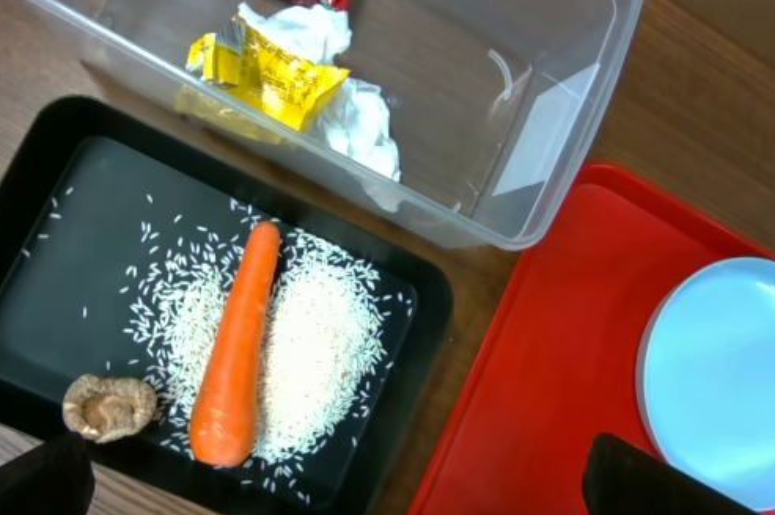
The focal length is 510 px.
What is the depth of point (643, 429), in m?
0.379
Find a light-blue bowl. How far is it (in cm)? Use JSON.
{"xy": [741, 357], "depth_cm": 39.5}
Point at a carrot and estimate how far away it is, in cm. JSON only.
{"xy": [224, 416], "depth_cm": 29.2}
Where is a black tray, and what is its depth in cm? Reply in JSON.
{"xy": [7, 343], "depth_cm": 31.3}
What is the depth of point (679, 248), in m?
0.394
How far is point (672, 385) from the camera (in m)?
0.383
